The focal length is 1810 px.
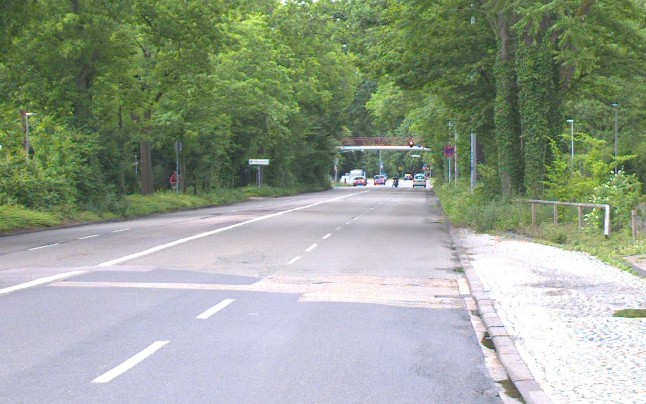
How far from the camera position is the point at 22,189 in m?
56.7

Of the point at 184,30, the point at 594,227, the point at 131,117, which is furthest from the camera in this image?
the point at 131,117

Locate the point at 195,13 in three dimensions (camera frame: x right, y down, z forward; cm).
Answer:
(-500, -735, 7092)

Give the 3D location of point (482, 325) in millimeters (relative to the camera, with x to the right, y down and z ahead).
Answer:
(1740, 1334, 19727)

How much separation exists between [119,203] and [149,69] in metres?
9.01

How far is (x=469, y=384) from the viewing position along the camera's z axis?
45.5 feet

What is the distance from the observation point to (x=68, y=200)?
60.6 metres

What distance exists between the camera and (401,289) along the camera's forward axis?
25.5m

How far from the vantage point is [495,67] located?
2038 inches

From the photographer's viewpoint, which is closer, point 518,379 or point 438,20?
point 518,379

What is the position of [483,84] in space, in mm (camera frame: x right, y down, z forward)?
(4587, -3325, 51779)

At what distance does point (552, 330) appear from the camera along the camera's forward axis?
18565 mm

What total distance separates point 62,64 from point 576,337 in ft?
169

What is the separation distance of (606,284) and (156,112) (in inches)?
2150

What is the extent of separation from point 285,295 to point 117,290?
223 centimetres

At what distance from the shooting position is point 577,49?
161ft

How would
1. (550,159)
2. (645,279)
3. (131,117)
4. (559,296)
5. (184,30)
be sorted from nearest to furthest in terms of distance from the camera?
1. (559,296)
2. (645,279)
3. (550,159)
4. (184,30)
5. (131,117)

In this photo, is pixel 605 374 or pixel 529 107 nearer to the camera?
pixel 605 374

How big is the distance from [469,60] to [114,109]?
20.5 m

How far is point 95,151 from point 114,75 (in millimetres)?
4730

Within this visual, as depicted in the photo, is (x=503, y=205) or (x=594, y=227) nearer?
(x=594, y=227)

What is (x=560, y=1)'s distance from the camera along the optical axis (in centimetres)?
4609

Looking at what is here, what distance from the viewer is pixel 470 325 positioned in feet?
64.6
